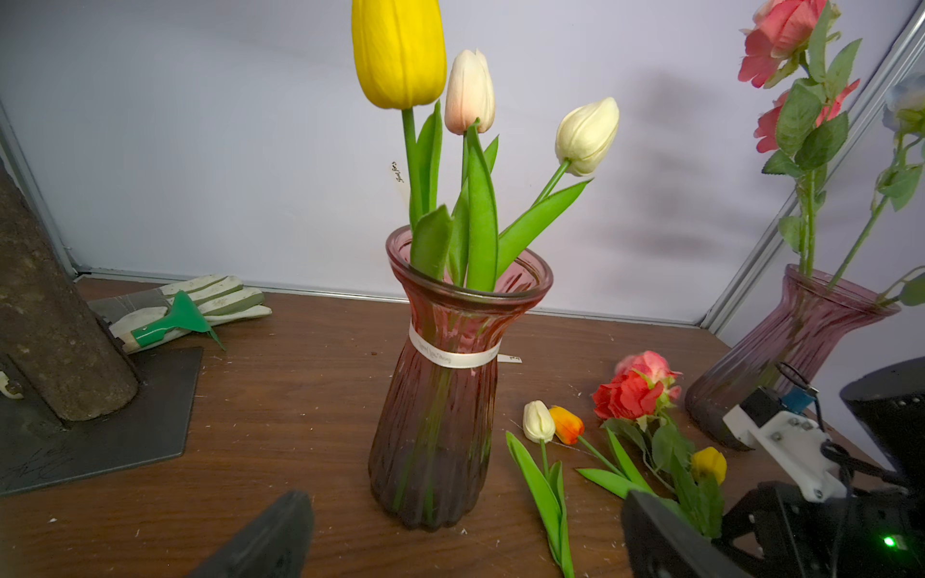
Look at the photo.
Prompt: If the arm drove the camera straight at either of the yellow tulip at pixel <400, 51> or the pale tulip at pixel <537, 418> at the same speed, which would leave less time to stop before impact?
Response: the yellow tulip

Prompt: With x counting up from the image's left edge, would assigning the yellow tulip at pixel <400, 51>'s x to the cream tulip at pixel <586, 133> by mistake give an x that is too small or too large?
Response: too small

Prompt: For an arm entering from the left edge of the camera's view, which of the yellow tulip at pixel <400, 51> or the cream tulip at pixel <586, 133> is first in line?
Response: the yellow tulip

